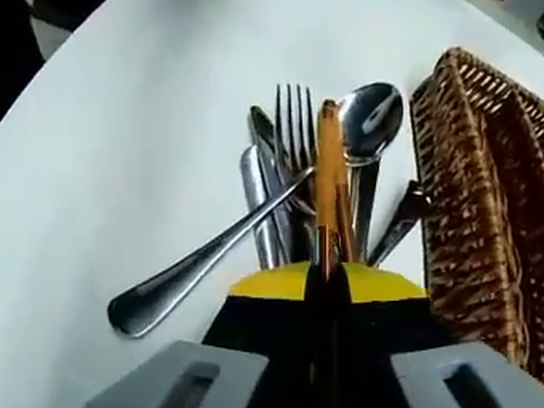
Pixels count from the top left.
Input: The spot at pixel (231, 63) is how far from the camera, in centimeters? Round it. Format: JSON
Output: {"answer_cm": 20}
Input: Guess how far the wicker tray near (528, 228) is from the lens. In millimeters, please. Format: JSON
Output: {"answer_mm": 192}
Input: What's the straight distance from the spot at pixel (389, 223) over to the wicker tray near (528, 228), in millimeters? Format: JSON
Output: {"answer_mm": 116}
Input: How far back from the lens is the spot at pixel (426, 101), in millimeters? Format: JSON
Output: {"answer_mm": 221}
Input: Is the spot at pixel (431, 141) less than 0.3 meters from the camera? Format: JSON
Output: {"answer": true}
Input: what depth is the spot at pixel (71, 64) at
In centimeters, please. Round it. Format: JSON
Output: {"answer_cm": 16}
